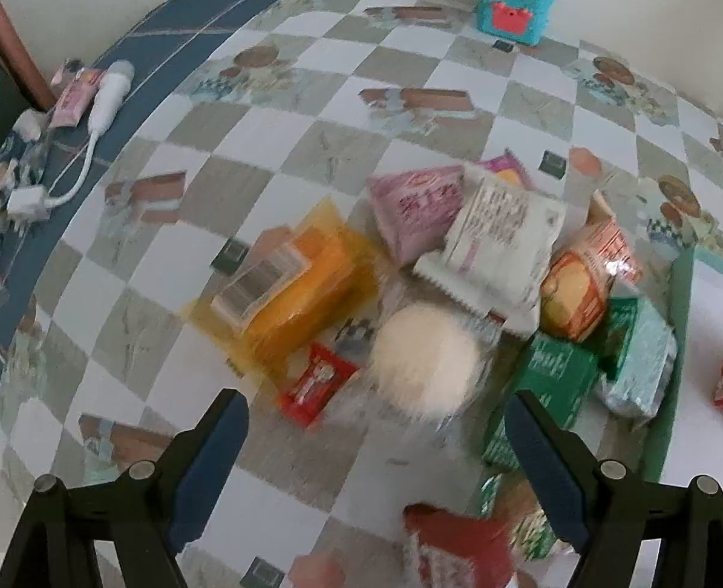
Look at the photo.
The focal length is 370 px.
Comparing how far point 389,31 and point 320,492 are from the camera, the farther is point 389,31.
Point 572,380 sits 158 millimetres from the camera.
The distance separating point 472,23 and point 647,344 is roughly 375 millimetres.
